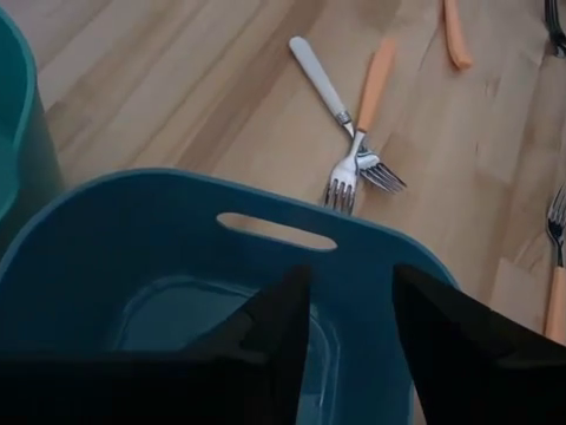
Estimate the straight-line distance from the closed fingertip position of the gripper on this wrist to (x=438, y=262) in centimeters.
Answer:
8.0

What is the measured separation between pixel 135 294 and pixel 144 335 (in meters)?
0.026

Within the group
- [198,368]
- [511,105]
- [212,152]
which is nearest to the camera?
[198,368]

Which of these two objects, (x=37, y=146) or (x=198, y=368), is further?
(x=37, y=146)

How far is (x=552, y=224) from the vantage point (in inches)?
13.89

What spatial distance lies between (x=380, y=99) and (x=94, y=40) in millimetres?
241

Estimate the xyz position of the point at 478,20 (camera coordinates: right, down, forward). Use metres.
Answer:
(0.232, -0.228, 0.431)

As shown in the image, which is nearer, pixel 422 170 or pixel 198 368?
pixel 198 368

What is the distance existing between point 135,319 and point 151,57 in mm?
201

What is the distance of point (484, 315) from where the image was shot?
68mm

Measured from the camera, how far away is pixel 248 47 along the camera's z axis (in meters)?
0.339

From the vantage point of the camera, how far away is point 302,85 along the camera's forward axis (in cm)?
33.9

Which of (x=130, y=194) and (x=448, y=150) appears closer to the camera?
(x=130, y=194)

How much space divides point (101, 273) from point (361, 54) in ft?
0.983

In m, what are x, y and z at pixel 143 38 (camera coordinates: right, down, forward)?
(-0.111, -0.139, 0.318)

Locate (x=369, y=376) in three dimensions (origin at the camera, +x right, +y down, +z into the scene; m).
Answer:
(0.052, 0.098, 0.224)

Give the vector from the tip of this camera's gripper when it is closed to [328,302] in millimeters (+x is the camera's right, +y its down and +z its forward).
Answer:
(10, 41, 147)

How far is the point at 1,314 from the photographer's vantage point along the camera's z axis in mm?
136

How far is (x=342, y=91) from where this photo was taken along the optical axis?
348 mm

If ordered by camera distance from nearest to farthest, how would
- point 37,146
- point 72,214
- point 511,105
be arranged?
point 72,214 < point 37,146 < point 511,105

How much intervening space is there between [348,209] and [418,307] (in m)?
0.227

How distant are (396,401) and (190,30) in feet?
1.046

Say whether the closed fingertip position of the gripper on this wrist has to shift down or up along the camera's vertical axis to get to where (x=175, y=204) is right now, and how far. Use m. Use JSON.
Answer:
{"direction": "up", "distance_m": 0.024}

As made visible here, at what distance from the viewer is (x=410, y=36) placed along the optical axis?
1.294ft

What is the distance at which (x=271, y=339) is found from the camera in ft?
0.208

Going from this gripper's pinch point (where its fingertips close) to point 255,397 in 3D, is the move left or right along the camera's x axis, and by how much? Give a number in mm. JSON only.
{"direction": "left", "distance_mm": 25}

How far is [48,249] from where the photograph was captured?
0.151m
